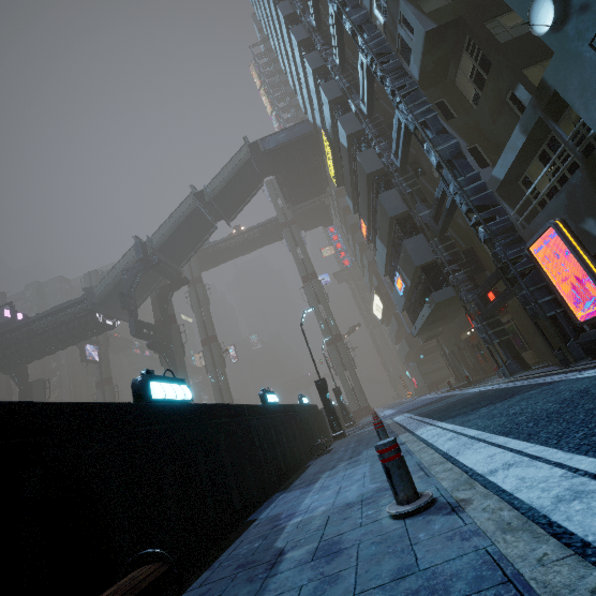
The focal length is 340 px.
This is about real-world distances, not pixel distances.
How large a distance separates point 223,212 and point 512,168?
93.6ft

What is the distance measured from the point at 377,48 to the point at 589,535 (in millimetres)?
16753

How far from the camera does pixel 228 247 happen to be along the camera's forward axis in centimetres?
5235

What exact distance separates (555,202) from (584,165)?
5.34ft

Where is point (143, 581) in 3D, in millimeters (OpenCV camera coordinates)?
(-1163, 2129, 2731)

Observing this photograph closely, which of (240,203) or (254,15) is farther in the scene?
(254,15)

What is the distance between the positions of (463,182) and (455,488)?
1065 centimetres

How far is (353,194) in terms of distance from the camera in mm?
25254

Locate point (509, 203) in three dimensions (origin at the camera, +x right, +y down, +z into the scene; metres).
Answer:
(8.09, -3.64, 12.69)

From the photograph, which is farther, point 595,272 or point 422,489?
point 595,272

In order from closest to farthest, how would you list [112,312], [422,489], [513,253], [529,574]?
[529,574], [422,489], [513,253], [112,312]

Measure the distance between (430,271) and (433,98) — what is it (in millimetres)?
8190

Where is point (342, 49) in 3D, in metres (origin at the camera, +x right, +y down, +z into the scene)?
(2.48, -13.82, 18.34)

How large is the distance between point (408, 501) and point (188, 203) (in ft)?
113

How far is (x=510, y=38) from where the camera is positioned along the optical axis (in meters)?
12.2

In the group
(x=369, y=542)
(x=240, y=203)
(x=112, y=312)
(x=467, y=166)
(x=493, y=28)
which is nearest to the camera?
(x=369, y=542)

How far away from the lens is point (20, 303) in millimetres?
80094

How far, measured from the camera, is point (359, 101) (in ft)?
61.4

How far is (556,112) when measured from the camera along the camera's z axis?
949cm

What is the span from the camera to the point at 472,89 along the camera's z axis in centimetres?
1418

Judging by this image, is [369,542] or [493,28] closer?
[369,542]

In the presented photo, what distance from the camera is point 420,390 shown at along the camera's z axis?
143 feet

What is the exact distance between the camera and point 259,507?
6.64 m
